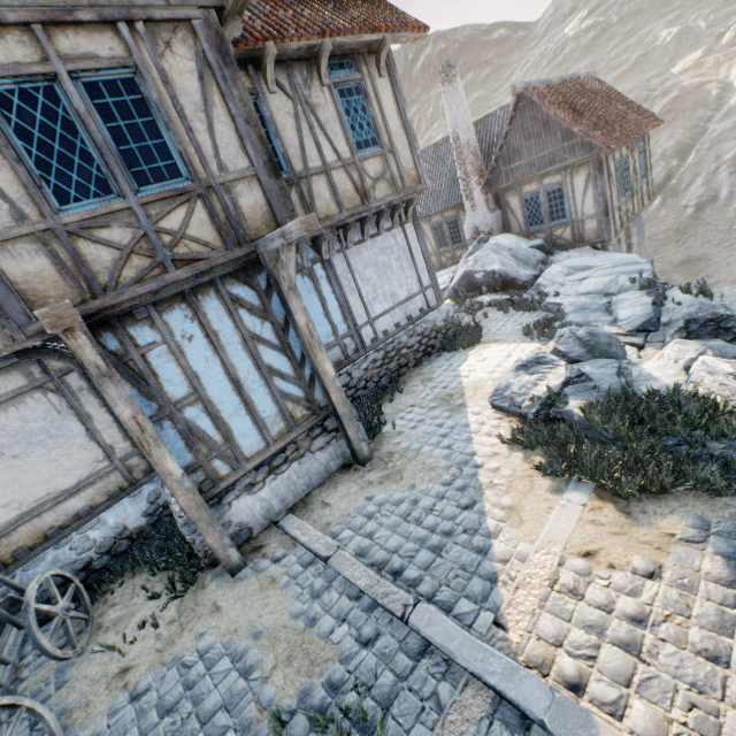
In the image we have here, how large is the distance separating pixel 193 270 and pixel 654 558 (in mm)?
6191

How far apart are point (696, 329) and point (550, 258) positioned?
7.65 metres

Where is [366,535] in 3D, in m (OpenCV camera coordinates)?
(-0.02, 2.34, 5.14)

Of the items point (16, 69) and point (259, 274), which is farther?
point (259, 274)

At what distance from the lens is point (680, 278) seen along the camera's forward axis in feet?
89.0

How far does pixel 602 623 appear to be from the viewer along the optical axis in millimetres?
3242

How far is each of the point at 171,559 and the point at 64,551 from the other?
69.2 inches

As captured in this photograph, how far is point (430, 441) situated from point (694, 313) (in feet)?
17.7

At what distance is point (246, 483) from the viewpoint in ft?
19.2

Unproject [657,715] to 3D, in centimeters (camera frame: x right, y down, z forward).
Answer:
(207, 249, 264)

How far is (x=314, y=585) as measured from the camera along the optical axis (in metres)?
4.70

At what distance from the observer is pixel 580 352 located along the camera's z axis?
6578 millimetres

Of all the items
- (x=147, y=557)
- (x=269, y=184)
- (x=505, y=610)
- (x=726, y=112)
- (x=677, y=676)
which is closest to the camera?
(x=677, y=676)

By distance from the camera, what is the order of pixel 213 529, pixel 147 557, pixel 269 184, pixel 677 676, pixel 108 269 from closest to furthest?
pixel 677 676 → pixel 108 269 → pixel 213 529 → pixel 269 184 → pixel 147 557

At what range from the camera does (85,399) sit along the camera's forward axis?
20.7 feet

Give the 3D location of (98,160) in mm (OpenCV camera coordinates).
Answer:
(-3175, -2444, 4332)

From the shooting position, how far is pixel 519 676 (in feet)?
10.1

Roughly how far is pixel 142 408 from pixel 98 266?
5.85ft

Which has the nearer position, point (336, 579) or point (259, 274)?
point (336, 579)

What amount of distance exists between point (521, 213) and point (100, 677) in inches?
697

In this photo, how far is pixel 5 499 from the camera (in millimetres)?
5703

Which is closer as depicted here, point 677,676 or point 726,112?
point 677,676

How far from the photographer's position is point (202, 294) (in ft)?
17.4
